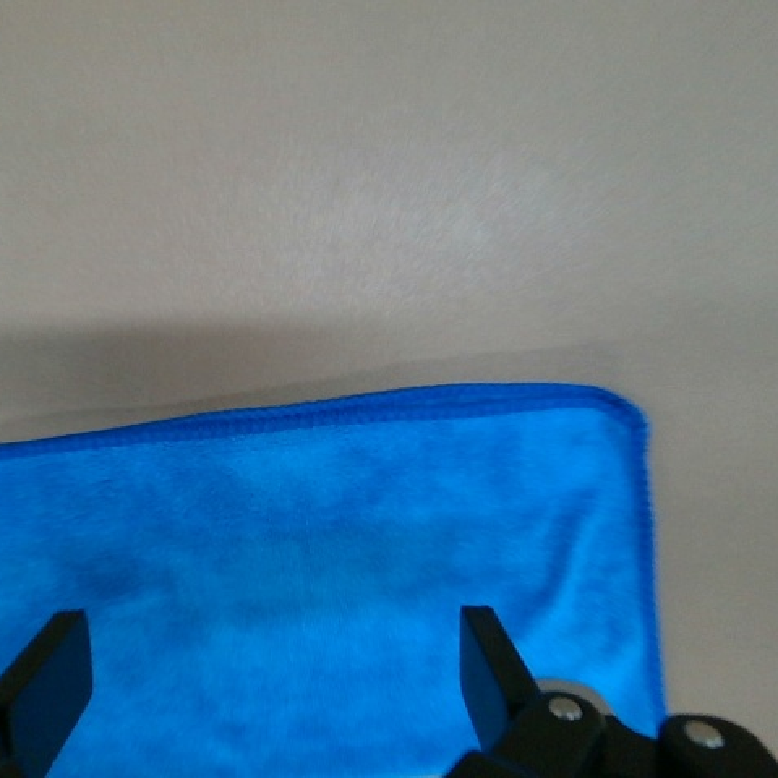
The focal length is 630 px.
Measured along the approach axis, the fingertips are short of the towel seen at <271, 566> by 5.5 centimeters.
The left/right gap between the gripper fingers and the towel seen at <271, 566> measures 0.5 centimeters to the left.
